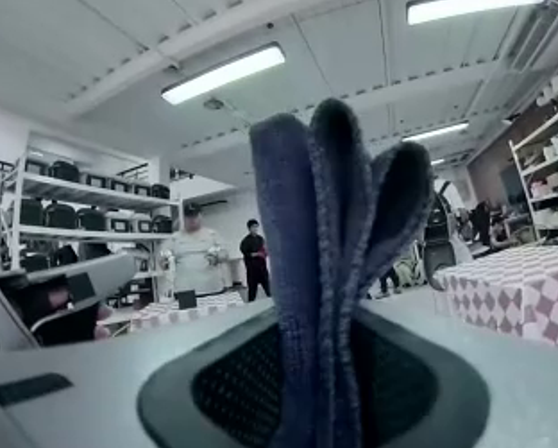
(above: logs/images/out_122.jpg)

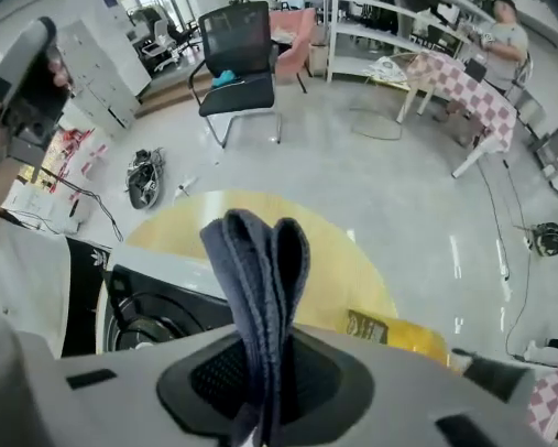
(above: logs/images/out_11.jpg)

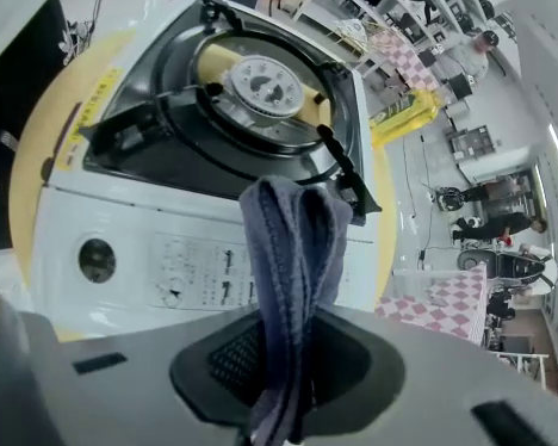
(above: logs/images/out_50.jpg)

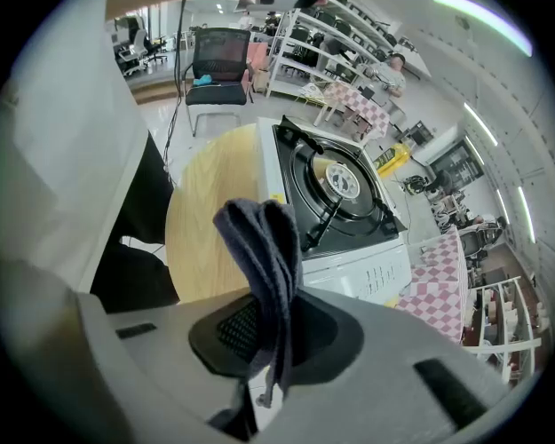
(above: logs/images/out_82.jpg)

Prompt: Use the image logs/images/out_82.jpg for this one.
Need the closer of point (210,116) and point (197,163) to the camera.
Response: point (197,163)

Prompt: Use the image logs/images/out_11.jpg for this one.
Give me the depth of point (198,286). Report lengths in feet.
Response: 0.5 feet

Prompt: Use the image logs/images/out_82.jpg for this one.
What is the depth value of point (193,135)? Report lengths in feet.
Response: 3.5 feet

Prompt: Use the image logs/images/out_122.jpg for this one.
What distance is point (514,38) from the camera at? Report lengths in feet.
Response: 6.3 feet

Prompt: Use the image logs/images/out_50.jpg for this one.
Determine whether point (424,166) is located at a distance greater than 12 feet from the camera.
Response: no

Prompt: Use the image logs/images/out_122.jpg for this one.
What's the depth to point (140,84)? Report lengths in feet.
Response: 8.3 feet

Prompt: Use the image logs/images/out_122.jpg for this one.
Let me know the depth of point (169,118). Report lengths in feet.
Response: 11.1 feet

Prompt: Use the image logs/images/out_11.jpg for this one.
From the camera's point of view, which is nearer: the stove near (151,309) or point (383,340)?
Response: point (383,340)

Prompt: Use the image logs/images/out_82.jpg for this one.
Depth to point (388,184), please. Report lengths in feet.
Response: 6.2 feet

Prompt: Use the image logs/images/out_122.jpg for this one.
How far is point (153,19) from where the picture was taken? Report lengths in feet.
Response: 5.5 feet

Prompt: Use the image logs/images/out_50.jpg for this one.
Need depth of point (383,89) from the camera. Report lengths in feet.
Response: 6.5 feet

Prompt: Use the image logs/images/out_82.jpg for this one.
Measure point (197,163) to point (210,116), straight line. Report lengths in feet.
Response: 5.4 feet

